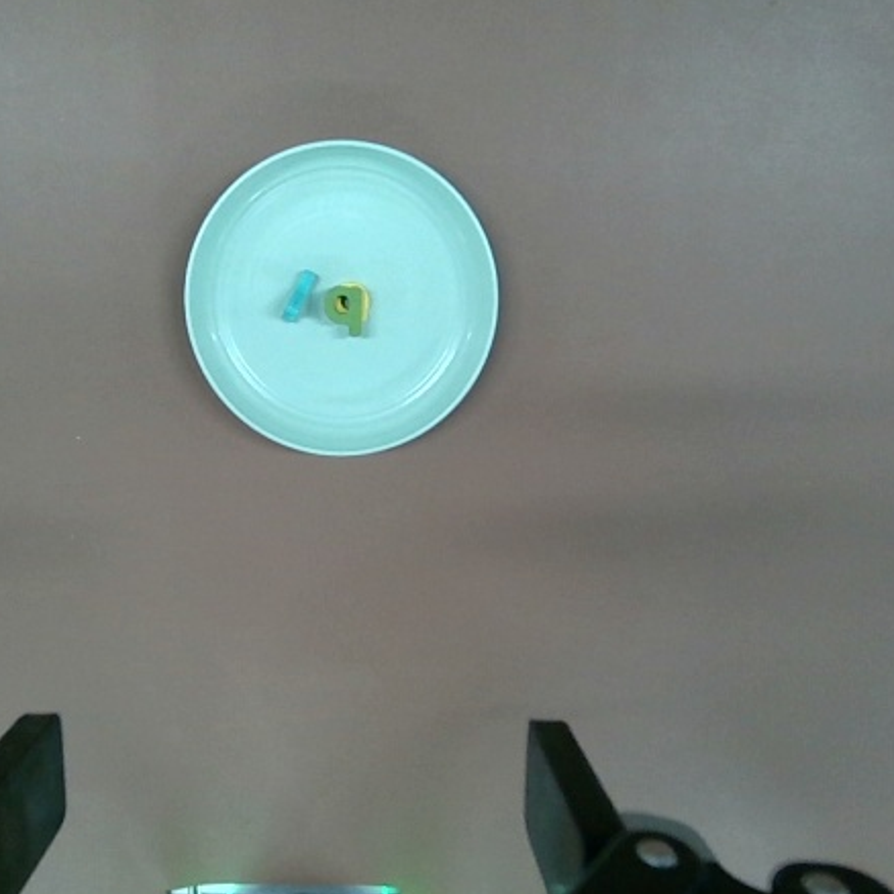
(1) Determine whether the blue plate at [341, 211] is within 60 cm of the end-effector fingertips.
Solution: Yes.
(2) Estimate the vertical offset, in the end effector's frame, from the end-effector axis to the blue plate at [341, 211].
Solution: Up: 17.1 cm.
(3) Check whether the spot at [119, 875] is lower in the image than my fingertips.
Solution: Yes.
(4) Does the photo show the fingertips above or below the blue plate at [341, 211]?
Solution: Below.
